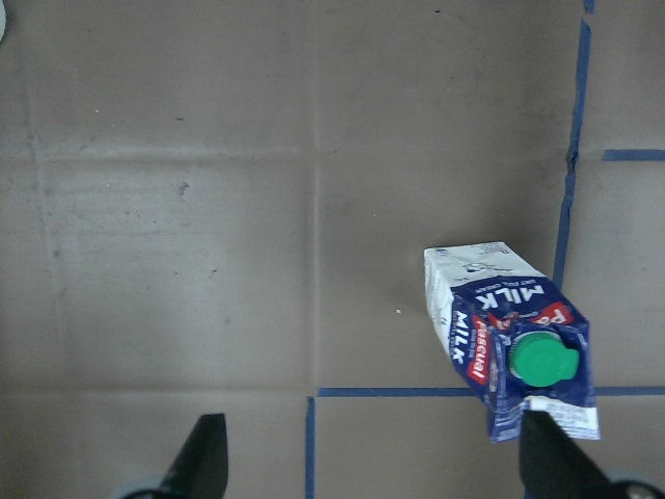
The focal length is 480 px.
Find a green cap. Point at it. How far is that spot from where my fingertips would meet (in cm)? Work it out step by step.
Where the fingertips would meet: at (370, 425), depth ≈ 16.0 cm
Green cap: at (541, 359), depth ≈ 27.6 cm
Forward = object depth - fingertip depth = 27.6 - 16.0 = 11.6 cm
Right of the fingertips ≈ 10.7 cm
Down from the fingertips ≈ 0.4 cm
Distance = √(forward² + right² + down²) = √(11.6² + 10.7² + 0.4²) = 15.8 cm
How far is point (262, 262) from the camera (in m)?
0.46
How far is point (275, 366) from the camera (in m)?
0.48
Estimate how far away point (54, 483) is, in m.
0.52
